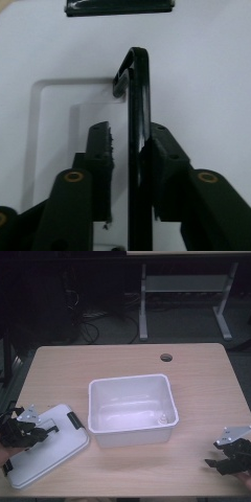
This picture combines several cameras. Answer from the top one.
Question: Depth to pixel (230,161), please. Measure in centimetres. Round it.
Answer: 13 centimetres

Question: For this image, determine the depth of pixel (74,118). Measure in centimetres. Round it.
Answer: 14 centimetres

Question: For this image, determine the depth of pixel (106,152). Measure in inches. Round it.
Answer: 3 inches

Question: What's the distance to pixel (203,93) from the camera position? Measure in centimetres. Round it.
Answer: 14 centimetres

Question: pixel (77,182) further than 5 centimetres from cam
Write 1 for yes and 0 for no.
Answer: 1

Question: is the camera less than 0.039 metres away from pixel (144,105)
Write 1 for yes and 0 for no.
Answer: 0

